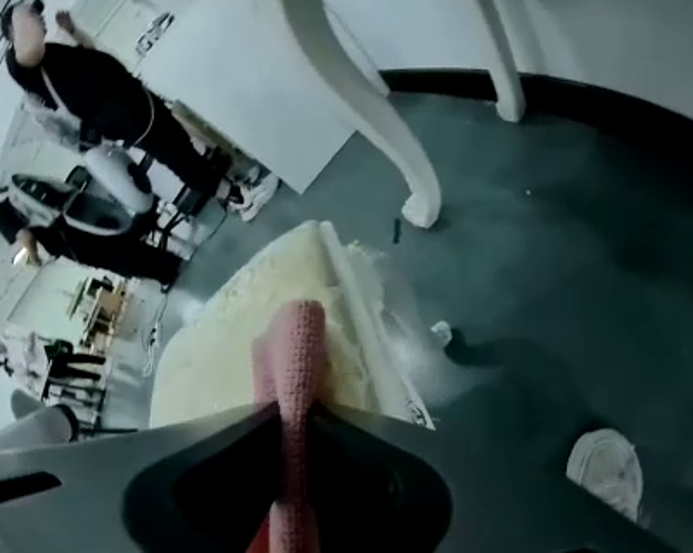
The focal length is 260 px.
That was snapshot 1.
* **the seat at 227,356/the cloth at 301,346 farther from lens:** the seat
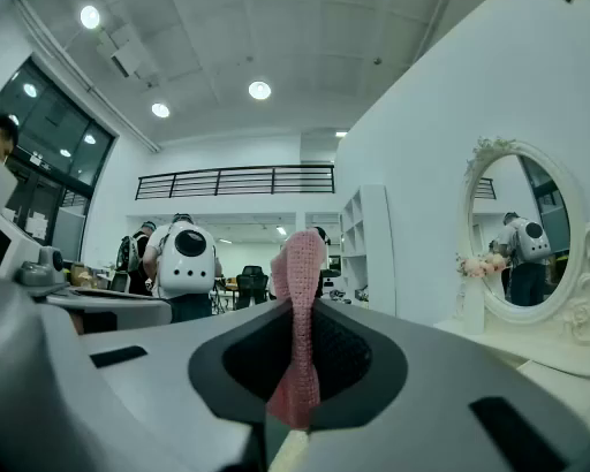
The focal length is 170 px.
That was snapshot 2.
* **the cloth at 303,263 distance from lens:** 101mm
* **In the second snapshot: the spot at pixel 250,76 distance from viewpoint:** 3469mm
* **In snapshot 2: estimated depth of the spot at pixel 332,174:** 4250mm
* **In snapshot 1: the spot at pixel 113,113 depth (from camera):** 682mm
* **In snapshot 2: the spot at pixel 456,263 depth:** 677mm
